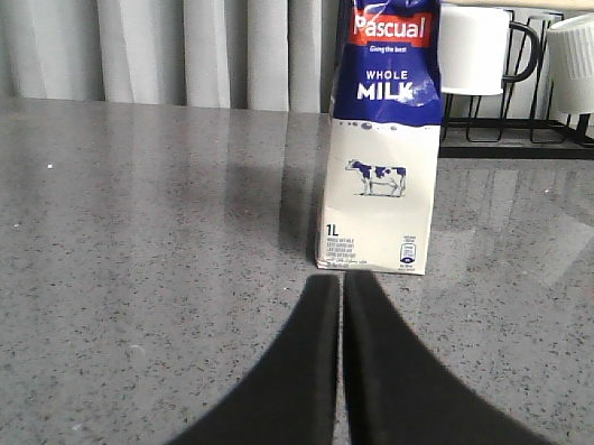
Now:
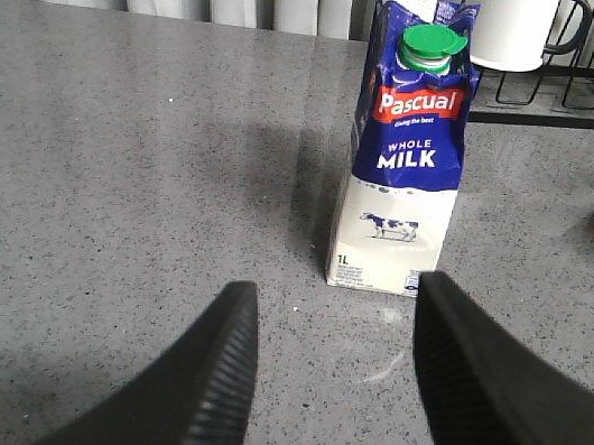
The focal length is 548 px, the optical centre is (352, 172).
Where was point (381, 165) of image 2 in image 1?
[361, 95]
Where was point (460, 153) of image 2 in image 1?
[437, 85]
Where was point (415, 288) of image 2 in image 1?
[411, 260]
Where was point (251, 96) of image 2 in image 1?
[228, 148]
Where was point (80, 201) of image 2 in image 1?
[49, 219]
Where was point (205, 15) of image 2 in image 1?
[181, 101]
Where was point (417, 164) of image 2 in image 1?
[396, 97]
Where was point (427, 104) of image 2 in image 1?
[399, 32]
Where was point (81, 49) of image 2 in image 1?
[57, 124]
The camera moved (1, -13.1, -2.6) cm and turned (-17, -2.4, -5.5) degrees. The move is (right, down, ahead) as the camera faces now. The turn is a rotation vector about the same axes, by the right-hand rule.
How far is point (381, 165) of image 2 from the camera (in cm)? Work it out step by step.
In image 1: (361, 95)
Lens distortion: small
Corrected for the turn = (361, 95) rotated by (17, 2.4, 5.5) degrees = (402, -81)
Disparity in y = -81 − 165 = -246 px
Pixels from centre = -81 − 172 = -253 px
Depth = (focal length × move down − pixels from centre × move ahead) / disparity = (548 × (-13.1) − (-253) × (-2.6)) / (-246) = (-7178.8 − 657.8) / (-246) = -7836.6 / (-246) = 31.9 cm
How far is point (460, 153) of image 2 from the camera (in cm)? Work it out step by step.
In image 1: (437, 85)
Lens distortion: small
Corrected for the turn = (437, 85) rotated by (17, 2.4, 5.5) degrees = (487, -86)
Disparity in y = -86 − 153 = -239 px
Pixels from centre = -86 − 172 = -258 px
Depth = (focal length × move down − pixels from centre × move ahead) / disparity = (548 × (-13.1) − (-258) × (-2.6)) / (-239) = (-7178.8 − 670.8) / (-239) = -7849.6 / (-239) = 32.8 cm
